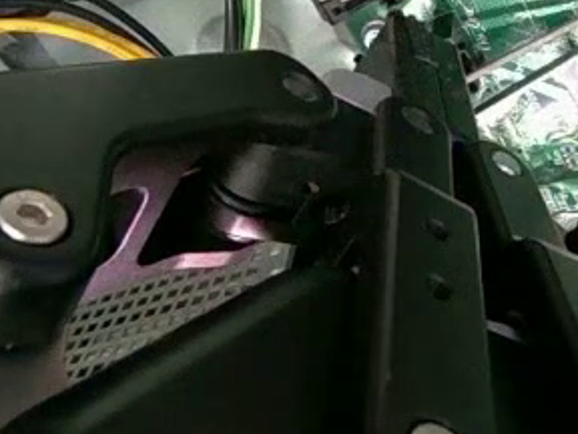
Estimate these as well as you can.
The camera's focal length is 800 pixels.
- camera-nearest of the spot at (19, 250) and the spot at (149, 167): spot at (19, 250)
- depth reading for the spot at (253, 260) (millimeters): 115
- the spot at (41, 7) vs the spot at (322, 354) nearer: spot at (322, 354)
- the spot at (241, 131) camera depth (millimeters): 104
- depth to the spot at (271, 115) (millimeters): 106
